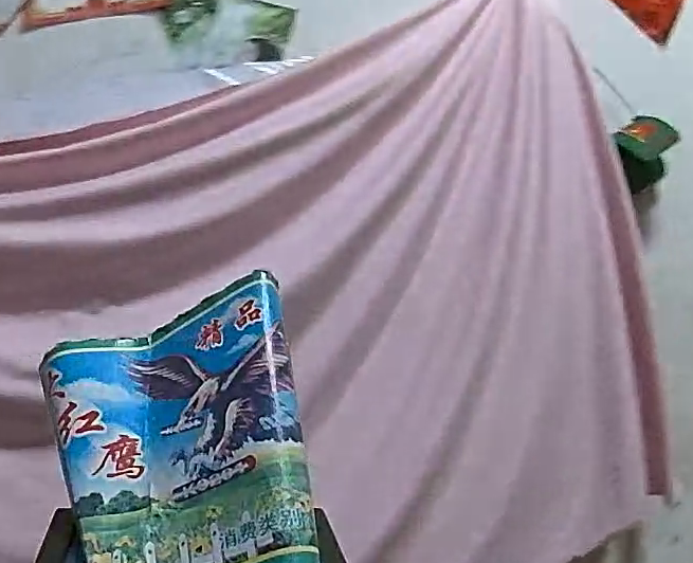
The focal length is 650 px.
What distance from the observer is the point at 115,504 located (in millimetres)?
93

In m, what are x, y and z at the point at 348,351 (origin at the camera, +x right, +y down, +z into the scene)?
(0.004, 0.109, 1.018)

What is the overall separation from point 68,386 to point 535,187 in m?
1.121

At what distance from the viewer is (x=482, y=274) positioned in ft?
3.558

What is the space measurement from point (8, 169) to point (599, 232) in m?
1.015

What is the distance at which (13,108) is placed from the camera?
3.295ft

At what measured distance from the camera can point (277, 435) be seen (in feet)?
0.309

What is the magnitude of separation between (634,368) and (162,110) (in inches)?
36.20

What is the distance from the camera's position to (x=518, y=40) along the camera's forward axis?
120.9cm

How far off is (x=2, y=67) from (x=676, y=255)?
1.375 meters

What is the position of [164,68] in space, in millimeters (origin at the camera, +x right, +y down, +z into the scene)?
(-303, -384, 1082)

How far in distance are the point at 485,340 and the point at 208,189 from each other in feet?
1.654

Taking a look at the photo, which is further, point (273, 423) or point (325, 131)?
point (325, 131)

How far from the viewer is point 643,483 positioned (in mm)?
1042

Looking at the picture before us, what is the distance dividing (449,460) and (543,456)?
0.576ft

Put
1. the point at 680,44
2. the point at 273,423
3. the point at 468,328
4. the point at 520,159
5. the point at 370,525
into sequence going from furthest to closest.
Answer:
the point at 680,44
the point at 520,159
the point at 468,328
the point at 370,525
the point at 273,423

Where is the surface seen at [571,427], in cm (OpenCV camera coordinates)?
(39.6, 23.2, 105.4)

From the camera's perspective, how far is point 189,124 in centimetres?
101.7

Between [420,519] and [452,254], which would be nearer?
[420,519]

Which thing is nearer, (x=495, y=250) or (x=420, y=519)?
(x=420, y=519)

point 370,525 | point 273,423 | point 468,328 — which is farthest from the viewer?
point 468,328

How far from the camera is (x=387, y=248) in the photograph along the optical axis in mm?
1066

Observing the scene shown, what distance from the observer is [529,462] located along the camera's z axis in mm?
1025
